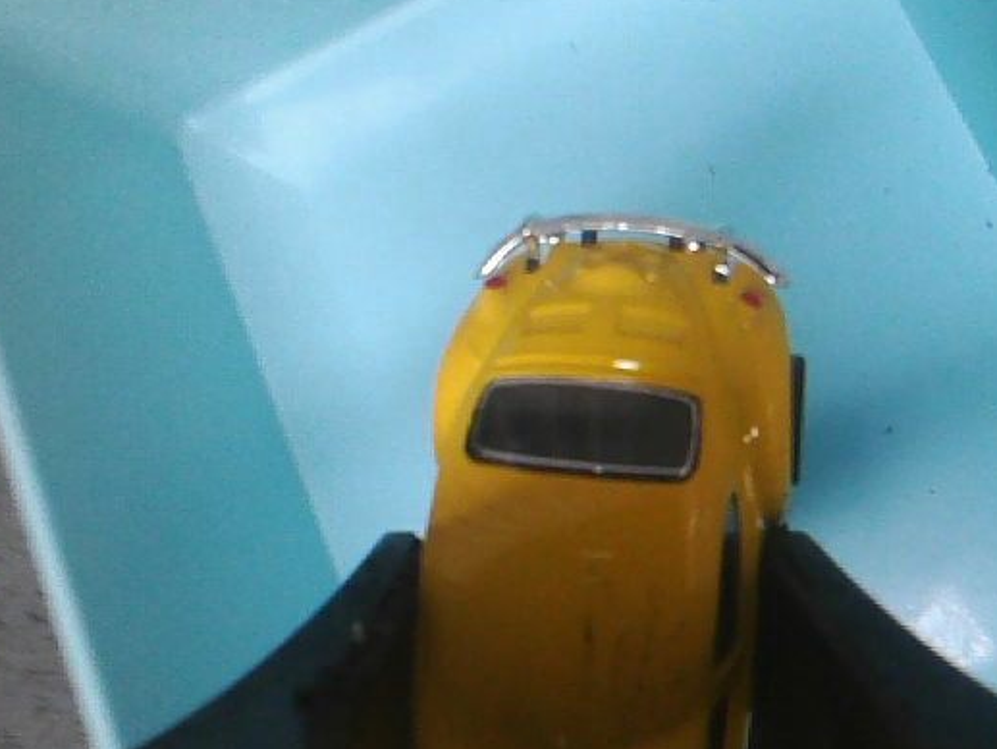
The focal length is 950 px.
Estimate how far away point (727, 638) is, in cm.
9.9
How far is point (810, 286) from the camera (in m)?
0.267
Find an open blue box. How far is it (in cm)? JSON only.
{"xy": [976, 342], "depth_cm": 25.9}
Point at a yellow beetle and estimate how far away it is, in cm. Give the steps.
Pixel: (592, 593)
Endpoints: (425, 542), (758, 567)
Size in pixels = sqrt((758 - 425)^2 + (567 - 542)^2) = 334 px
Physical size: about 3.6 cm
Depth = focal length * physical size / size in pixels = 950 * 3.6 / 334 = 10.2 cm
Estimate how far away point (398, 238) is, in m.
0.290
